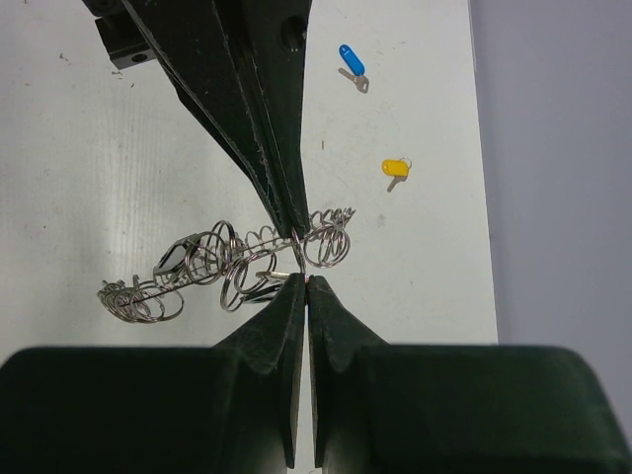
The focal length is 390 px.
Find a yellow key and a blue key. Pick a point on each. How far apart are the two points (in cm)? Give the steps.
Yellow key: at (398, 168), depth ≈ 56.6 cm
Blue key: at (348, 54), depth ≈ 53.5 cm
Gap across the image ≈ 17.0 cm
Depth gap = 56.6 - 53.5 = 3.1 cm
Distance = sqrt(gap across the image^2 + depth gap^2) = sqrt(17.0^2 + 3.1^2) = 17.3 cm
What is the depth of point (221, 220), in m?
0.400
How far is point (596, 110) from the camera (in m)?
0.565
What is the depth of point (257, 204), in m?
0.426
